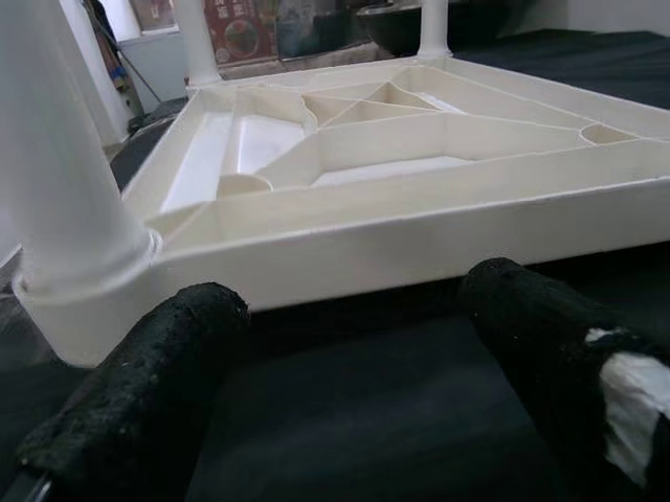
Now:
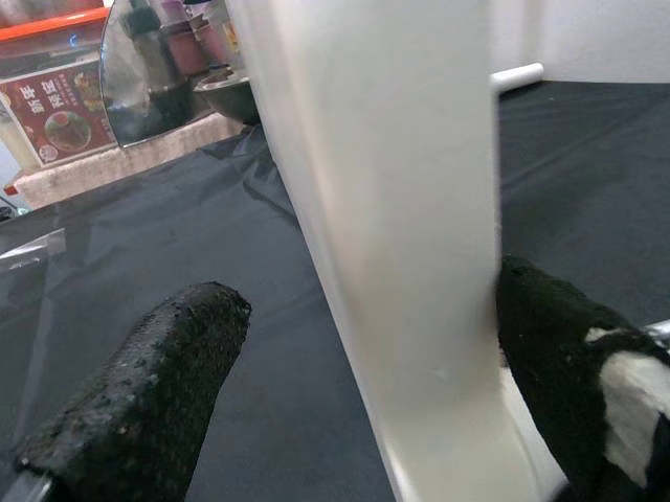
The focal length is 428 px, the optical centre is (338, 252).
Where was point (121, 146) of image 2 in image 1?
[280, 60]
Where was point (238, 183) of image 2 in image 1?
hidden
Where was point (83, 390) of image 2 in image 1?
on the gripper
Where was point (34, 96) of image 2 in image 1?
[223, 3]
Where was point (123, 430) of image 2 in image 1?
on the gripper
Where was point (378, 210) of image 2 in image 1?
out of view
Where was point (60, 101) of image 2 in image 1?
[241, 11]
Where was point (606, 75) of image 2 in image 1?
out of view
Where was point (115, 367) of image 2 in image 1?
on the gripper
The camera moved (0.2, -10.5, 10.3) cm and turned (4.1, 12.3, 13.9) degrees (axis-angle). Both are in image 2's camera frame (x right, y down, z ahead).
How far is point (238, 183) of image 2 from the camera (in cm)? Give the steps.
In image 1: hidden, so can't triangulate
Depth: about 50.5 cm
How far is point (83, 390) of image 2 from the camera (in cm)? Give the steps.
In image 1: it moves with the camera, so can't triangulate
Depth: about 6.2 cm
